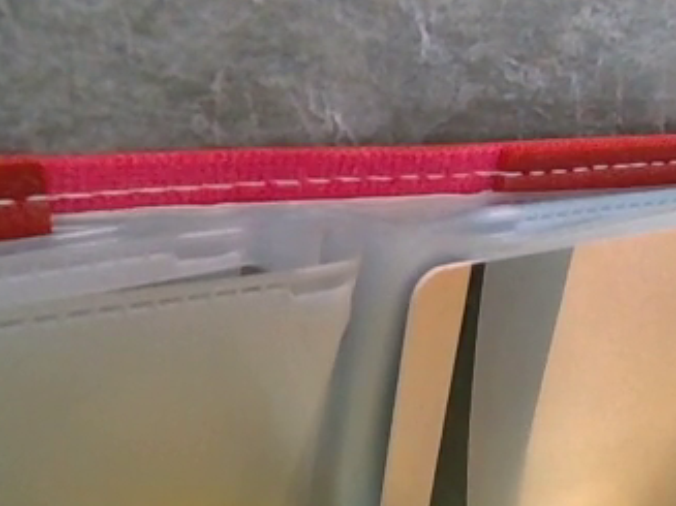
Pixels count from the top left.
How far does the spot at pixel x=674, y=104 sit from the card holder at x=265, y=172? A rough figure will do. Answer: about 0.05 m
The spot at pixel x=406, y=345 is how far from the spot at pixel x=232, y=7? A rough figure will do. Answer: about 0.03 m
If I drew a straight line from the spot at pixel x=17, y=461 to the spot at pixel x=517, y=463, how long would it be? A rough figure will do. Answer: about 0.06 m
